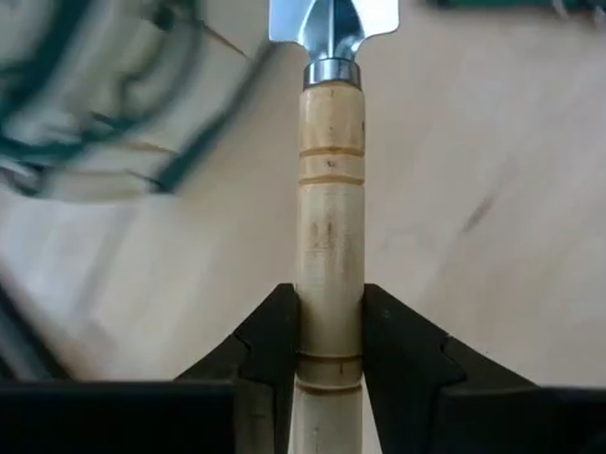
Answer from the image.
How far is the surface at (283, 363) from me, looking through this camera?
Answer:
Around 6.4 centimetres
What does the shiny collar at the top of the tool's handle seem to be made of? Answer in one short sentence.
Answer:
The collar seems to be made of metal.
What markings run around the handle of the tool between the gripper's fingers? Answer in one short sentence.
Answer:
Thin brown rings run around the handle.
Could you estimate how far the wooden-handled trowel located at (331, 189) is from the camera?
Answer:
Around 9.6 centimetres
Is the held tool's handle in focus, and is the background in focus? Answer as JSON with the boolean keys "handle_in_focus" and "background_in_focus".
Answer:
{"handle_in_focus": true, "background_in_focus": false}
